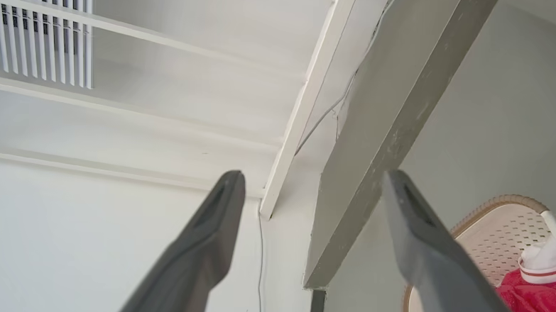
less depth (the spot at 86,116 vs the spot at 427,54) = spot at 427,54
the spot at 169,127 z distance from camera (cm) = 104.5
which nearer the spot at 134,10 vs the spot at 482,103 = spot at 482,103
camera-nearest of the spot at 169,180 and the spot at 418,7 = spot at 418,7
